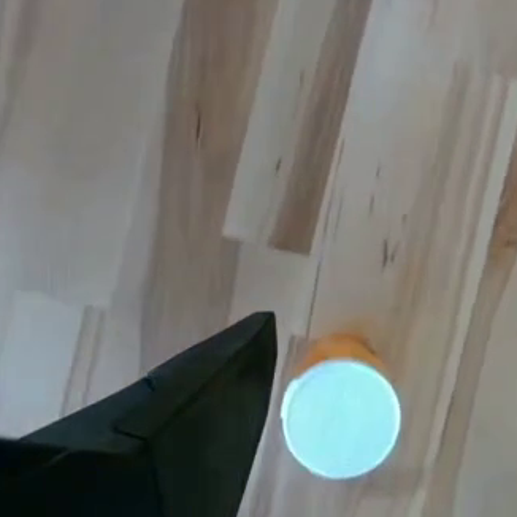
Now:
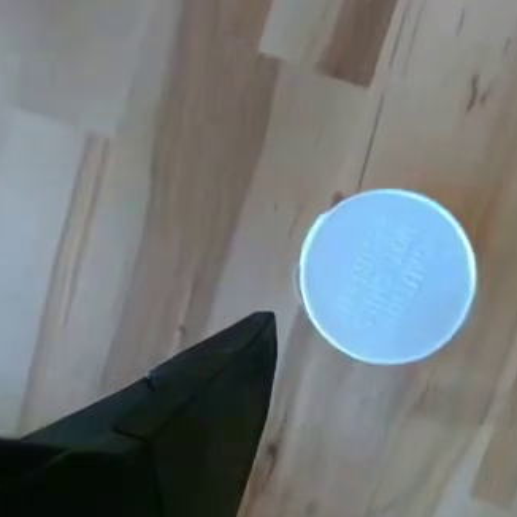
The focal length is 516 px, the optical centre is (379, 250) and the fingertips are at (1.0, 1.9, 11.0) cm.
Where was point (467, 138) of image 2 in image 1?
[384, 288]
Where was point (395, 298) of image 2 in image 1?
[348, 436]
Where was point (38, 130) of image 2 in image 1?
[42, 306]
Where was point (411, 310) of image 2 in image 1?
[358, 442]
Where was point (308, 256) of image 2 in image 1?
[289, 414]
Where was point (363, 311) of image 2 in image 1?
[326, 443]
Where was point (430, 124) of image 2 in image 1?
[356, 279]
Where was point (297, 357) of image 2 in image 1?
[271, 471]
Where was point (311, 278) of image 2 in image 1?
[290, 425]
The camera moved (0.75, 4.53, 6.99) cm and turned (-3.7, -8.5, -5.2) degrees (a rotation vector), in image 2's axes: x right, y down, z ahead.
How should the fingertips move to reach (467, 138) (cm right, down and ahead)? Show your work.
Same point in image 1: (384, 288)
Lens distortion: small
Without the rotation = (384, 288) rotated by (3.7, 8.5, 5.2) degrees = (459, 259)
Shift in y = 259 - 138 = 121 px
Pixels from centre = 259 - 250 = 9 px
Depth = (focal length × move down - pixels from centre × move ahead) / shift = (516 × 4.53 - 9 × 6.99) / 121 = (2337.48 - 62.91) / 121 = 2274.57 / 121 = 18.8 cm
Right of the camera = (x - centre x) × depth / focal length = (467 - 379) × 18.8 / 516 = 3.2 cm
Down from the camera = (y - centre y) × depth / focal length = (138 - 250) × 18.8 / 516 = -4.1 cm
Offset = (right, down, depth) - fingertips = (3.2, -4.1, 18.8) - (1.0, 1.9, 11.0) = (2.2, -6.0, 7.8) cm
If I closed now, would that point be between the fingertips? no
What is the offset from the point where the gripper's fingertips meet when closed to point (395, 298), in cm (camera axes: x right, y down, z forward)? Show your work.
Same point in image 1: (348, 436)
Lens distortion: small
Without the rotation = (348, 436) rotated by (3.7, 8.5, 5.2) degrees = (410, 399)
Shift in y = 399 - 298 = 101 px
Pixels from centre = 399 - 250 = 149 px
Depth = (focal length × move down - pixels from centre × move ahead) / shift = (516 × 4.53 - 149 × 6.99) / 101 = (2337.48 - 1041.51) / 101 = 1295.97 / 101 = 12.8 cm
Right of the camera = (x - centre x) × depth / focal length = (395 - 379) × 12.8 / 516 = 0.4 cm
Down from the camera = (y - centre y) × depth / focal length = (298 - 250) × 12.8 / 516 = 1.2 cm
Offset = (right, down, depth) - fingertips = (0.4, 1.2, 12.8) - (1.0, 1.9, 11.0) = (-0.6, -0.7, 1.8) cm
If I closed now, would that point be between the fingertips? no
